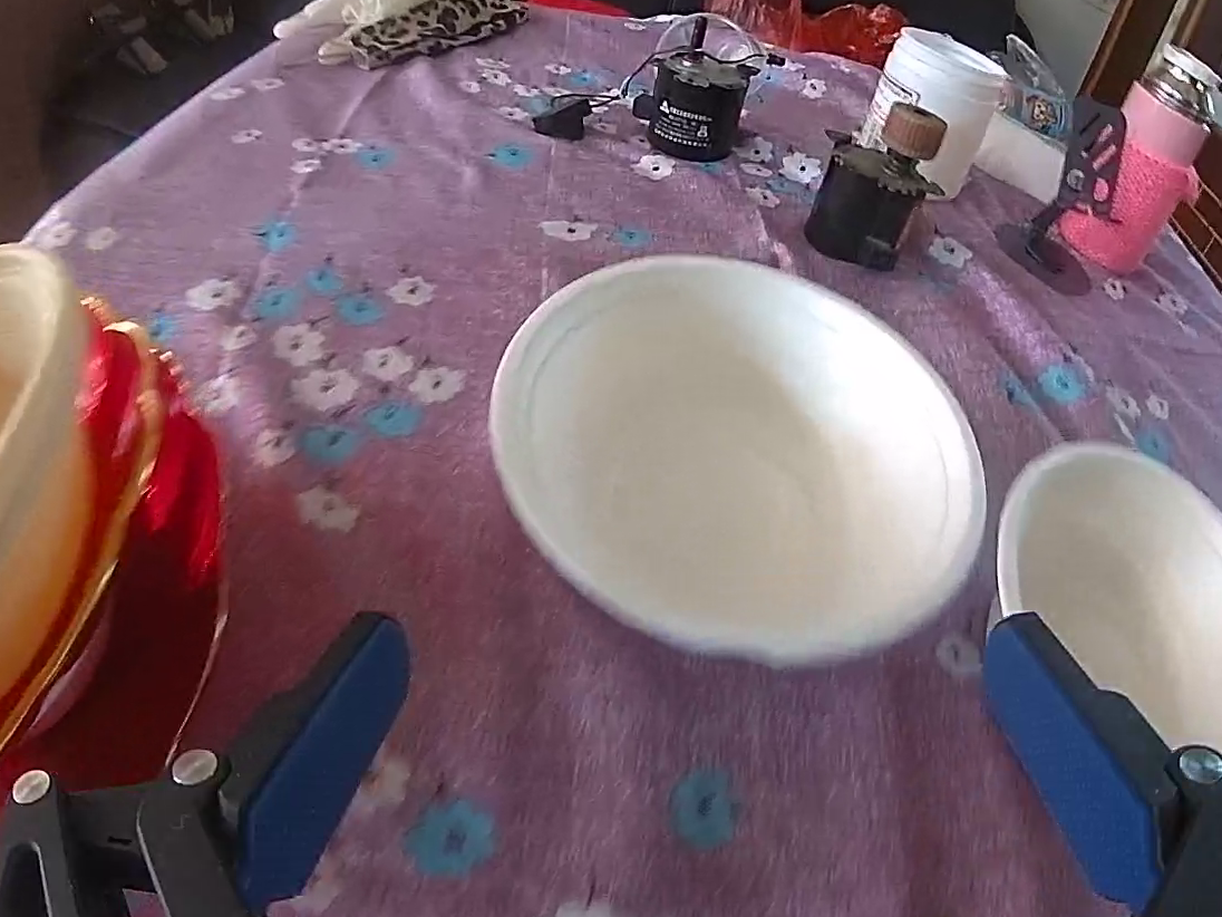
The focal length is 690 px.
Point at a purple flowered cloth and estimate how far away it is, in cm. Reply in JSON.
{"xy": [617, 870], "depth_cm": 15.2}
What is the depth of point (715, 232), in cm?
35.8
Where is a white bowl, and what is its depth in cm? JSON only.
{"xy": [715, 442], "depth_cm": 25.8}
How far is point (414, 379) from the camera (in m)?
0.249
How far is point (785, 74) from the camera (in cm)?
54.5
